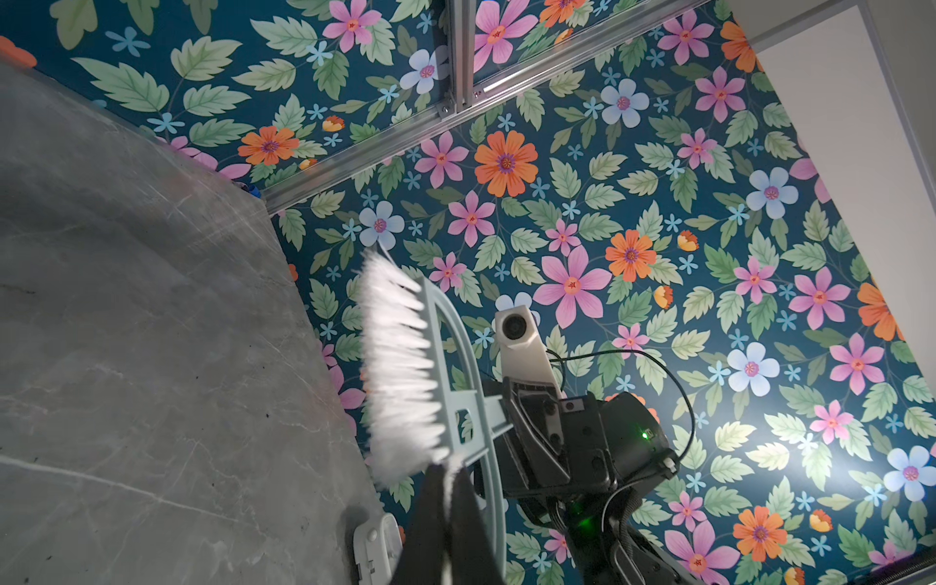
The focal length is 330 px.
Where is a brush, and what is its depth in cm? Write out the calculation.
Location: (400, 374)
Edges: (364, 370), (434, 362)
Size in pixels = √((434 − 364)² + (370 − 362)²) = 70 px
Physical size ≈ 2.2 cm
Distance from the camera = focal length × physical size / size in pixels = 330 × 2.2 / 70 = 10.4 cm
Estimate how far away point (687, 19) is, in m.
0.607
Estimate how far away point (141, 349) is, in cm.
26.2
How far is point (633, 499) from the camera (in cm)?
28.2
